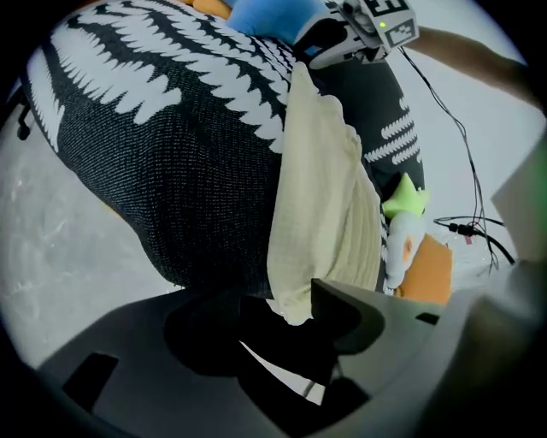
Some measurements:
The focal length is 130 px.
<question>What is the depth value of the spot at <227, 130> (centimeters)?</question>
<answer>8.0</answer>
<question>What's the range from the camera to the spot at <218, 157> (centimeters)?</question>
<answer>7.8</answer>
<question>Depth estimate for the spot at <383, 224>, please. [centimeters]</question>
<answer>37.9</answer>
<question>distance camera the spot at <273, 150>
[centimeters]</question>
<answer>10.5</answer>
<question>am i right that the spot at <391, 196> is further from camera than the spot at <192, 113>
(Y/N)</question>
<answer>Y</answer>
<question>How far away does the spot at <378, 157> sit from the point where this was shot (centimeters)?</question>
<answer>42.7</answer>
